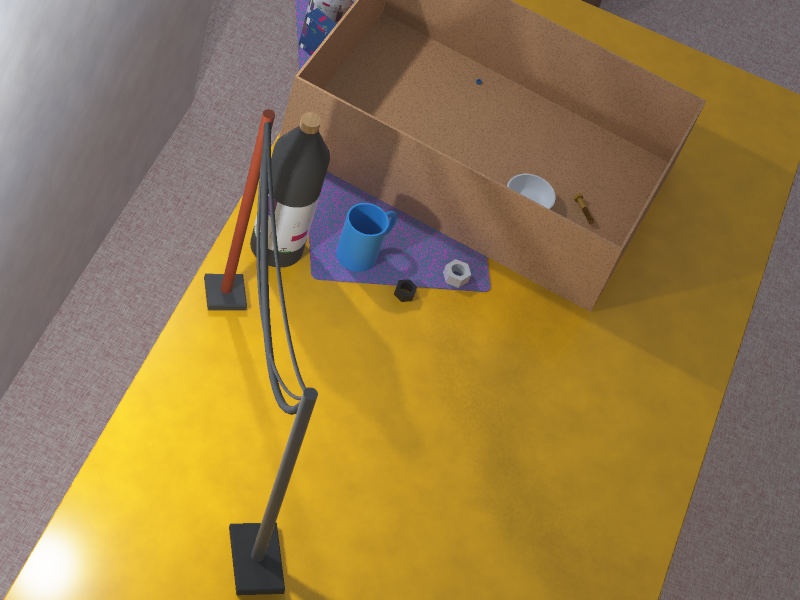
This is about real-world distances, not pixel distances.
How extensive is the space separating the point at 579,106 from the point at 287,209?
0.700 meters

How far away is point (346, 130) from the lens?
3.112 meters

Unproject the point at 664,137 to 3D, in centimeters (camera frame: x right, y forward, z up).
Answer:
(46.8, 335.2, 28.7)

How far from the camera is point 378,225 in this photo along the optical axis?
121.12 inches

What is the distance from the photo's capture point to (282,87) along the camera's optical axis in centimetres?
429.9

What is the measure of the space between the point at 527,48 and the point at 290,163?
665 millimetres

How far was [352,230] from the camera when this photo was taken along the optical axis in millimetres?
3018

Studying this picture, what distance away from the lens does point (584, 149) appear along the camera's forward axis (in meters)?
3.360

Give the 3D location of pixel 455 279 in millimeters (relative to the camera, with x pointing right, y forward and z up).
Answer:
(91, 3100, 34)

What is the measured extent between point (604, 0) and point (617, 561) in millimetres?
2175

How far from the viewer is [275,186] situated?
114.94 inches

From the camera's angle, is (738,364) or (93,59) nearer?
(93,59)

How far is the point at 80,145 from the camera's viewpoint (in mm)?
3413

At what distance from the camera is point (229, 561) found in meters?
2.724

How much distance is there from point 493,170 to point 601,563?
0.765 metres

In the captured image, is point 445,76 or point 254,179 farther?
point 445,76

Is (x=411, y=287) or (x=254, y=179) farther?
(x=411, y=287)
